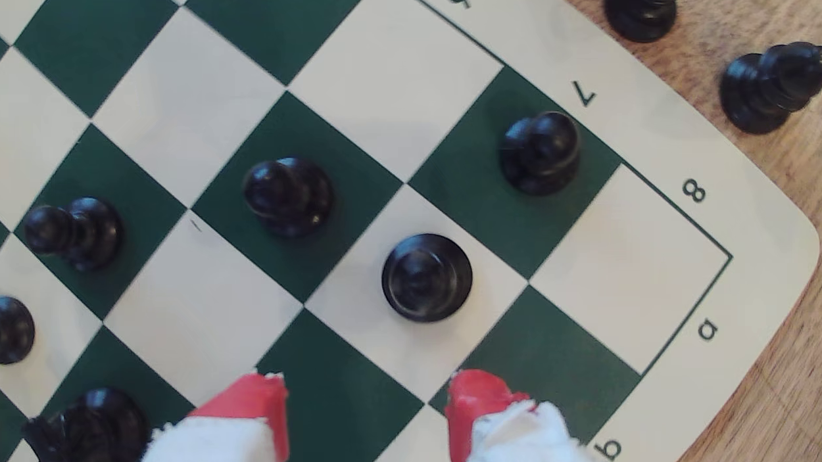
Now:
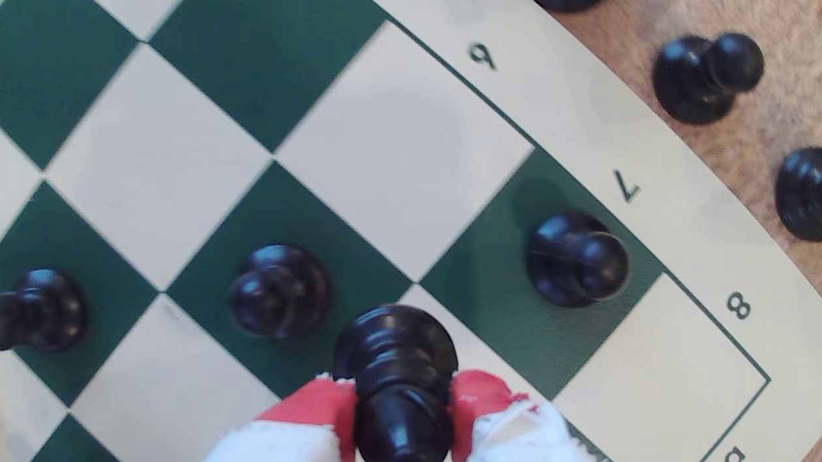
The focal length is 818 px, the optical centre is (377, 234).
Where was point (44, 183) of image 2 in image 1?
[91, 127]
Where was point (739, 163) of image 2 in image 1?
[684, 72]
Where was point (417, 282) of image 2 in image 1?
[406, 182]
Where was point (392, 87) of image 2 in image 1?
[381, 27]
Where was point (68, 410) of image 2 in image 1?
[102, 323]
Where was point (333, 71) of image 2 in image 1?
[332, 17]
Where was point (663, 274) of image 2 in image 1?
[621, 165]
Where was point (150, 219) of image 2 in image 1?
[183, 147]
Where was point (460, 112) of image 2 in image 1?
[438, 42]
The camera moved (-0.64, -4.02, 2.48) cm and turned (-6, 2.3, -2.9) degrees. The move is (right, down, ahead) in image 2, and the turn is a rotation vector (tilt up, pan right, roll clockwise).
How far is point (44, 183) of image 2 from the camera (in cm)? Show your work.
In image 1: (91, 127)
Lens distortion: too large to triangulate
Depth by eye ≈ 16.1 cm
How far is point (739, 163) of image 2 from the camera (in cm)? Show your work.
In image 1: (684, 72)
Lens distortion: too large to triangulate
Depth by eye ≈ 15.6 cm
